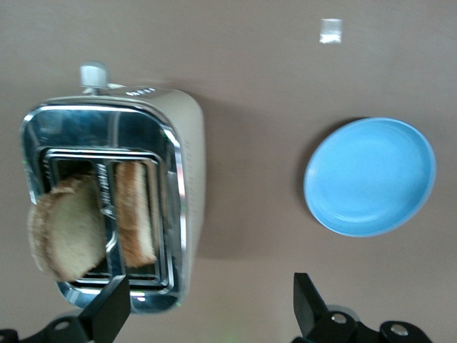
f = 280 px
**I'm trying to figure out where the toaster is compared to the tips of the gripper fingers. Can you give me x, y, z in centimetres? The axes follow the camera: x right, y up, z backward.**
(-9.9, 10.3, -7.7)

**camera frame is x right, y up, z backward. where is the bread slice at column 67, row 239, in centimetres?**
(-15.2, -6.1, -25.5)

